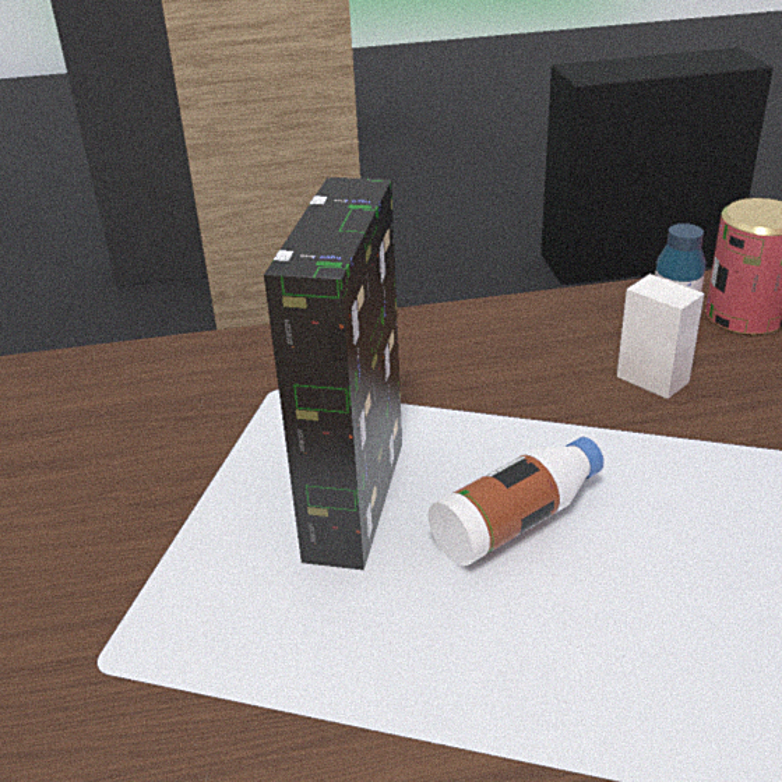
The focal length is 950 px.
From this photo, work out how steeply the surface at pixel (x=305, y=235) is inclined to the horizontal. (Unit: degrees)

Around 0°

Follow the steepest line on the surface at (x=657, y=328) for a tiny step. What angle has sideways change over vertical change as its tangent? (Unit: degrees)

Around 0°

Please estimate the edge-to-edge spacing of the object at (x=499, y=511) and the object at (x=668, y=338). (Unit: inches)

Around 5.2 inches

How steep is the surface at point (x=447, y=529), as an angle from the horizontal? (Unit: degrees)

Around 90°

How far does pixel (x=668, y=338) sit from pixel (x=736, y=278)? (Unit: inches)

Around 5.2 inches

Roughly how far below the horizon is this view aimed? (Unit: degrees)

Around 35°

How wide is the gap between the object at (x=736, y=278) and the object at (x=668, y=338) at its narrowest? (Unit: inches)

Around 3.8 inches

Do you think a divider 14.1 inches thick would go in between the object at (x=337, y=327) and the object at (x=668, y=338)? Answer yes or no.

No

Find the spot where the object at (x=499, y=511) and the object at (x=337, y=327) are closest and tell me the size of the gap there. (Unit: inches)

Around 1.6 inches

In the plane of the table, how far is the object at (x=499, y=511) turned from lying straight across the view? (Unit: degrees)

Around 37°

